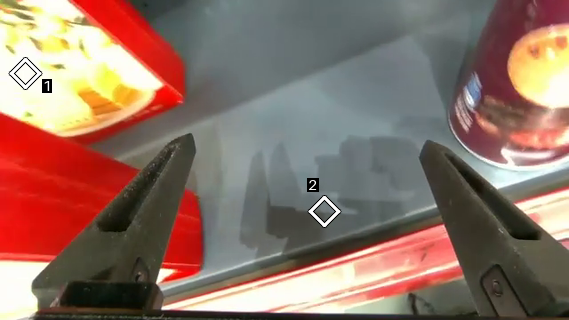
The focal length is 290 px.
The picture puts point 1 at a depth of 21 centimeters.
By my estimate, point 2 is 17 centimeters from the camera.
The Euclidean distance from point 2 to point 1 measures 24 centimeters.
